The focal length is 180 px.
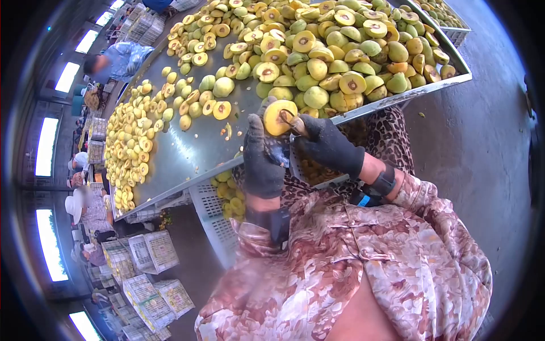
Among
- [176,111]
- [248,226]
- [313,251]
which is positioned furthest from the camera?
[176,111]

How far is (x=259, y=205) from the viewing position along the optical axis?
0.32 metres

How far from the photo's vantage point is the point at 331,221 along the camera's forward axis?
0.25m

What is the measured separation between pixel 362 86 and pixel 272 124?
0.24 metres

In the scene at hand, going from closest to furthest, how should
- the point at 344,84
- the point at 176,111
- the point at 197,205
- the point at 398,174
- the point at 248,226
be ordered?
the point at 398,174
the point at 248,226
the point at 344,84
the point at 176,111
the point at 197,205

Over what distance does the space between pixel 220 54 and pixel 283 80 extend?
36.1cm

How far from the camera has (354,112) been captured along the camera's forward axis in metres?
0.38

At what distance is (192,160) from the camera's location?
2.016 feet

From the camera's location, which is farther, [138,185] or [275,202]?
[138,185]

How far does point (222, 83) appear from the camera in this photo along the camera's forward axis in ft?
1.67

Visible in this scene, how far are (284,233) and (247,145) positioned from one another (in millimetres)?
169

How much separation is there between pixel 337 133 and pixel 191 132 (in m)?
0.56

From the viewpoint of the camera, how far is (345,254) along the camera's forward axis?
164mm

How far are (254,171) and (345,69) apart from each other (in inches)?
13.06

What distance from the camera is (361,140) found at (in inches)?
24.98

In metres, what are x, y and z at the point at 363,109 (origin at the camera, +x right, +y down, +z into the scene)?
(0.210, -0.141, 0.366)

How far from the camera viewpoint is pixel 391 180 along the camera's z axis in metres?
0.24

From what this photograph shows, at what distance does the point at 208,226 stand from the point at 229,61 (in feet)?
2.38

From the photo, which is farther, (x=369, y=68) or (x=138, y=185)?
(x=138, y=185)

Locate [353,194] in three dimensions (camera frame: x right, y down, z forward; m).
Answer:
(0.144, 0.050, 0.301)

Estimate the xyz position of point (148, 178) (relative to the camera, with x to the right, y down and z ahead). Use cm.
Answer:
(-67.2, 5.5, 73.3)

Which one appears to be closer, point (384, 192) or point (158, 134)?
point (384, 192)

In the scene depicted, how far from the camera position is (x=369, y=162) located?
0.25 metres
